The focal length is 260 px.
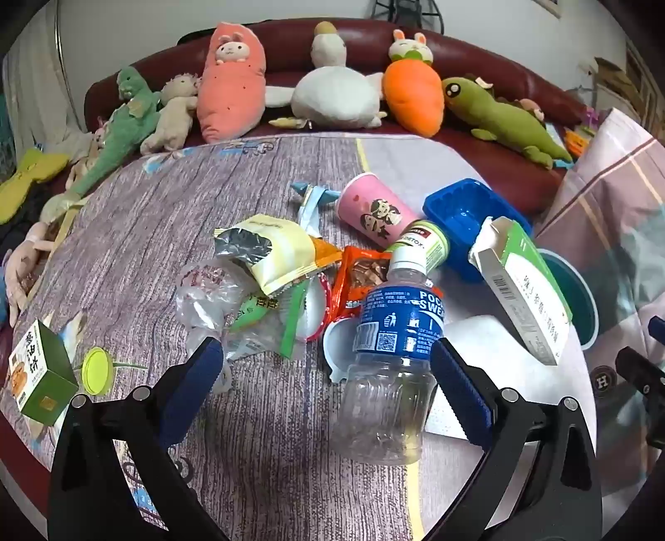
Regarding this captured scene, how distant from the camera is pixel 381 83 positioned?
2.479 feet

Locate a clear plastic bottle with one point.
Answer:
[390,374]

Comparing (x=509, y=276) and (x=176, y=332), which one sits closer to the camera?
(x=509, y=276)

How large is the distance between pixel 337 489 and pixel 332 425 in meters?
0.056

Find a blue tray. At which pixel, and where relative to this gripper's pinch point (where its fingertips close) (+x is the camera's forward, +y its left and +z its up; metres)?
(465,207), offset (0.202, -0.209, 0.128)

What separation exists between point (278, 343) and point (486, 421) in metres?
0.156

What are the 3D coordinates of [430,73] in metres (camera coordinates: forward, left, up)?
(0.681, -0.393, 0.737)

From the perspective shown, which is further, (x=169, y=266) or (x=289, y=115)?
(x=289, y=115)

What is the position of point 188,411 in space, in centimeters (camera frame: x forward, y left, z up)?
(6.9, 4.7, -4.9)

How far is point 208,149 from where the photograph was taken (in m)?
0.497

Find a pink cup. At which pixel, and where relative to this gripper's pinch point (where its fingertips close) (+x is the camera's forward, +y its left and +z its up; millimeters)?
(374, 212), offset (140, -54, 98)

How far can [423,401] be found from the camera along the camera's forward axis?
13.5 cm

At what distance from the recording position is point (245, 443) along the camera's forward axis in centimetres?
16.0

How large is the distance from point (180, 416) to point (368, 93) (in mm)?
798

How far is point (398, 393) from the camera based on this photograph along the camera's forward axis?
0.135 meters

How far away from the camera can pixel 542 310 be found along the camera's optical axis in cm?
17.1

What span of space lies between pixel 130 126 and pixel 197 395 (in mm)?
1019

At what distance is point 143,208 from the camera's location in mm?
374

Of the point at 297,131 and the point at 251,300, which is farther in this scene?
the point at 297,131

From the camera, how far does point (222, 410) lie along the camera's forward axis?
0.177 metres
